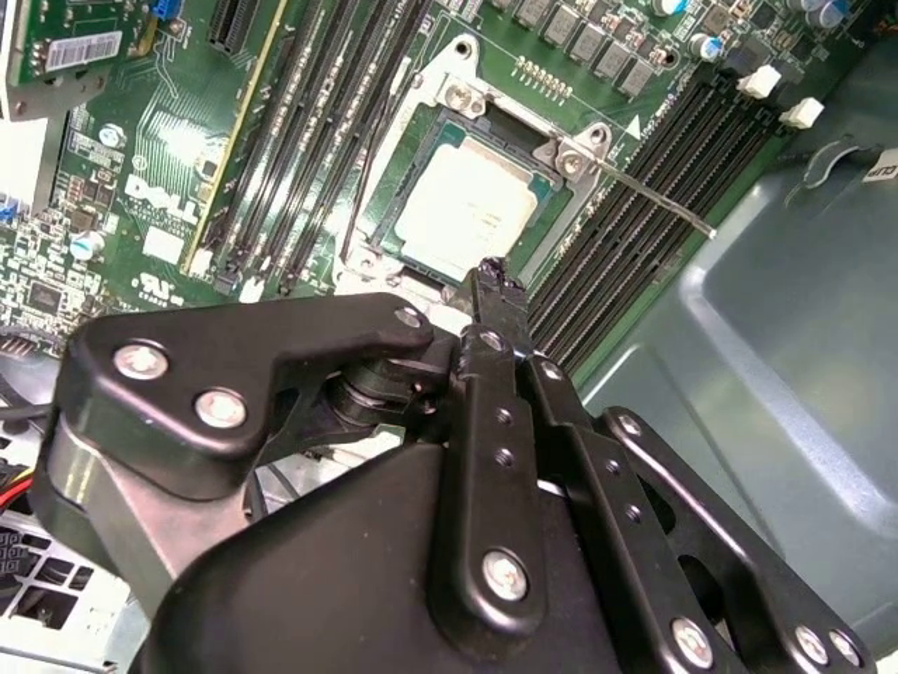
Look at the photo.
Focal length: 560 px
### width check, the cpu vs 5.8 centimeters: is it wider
No.

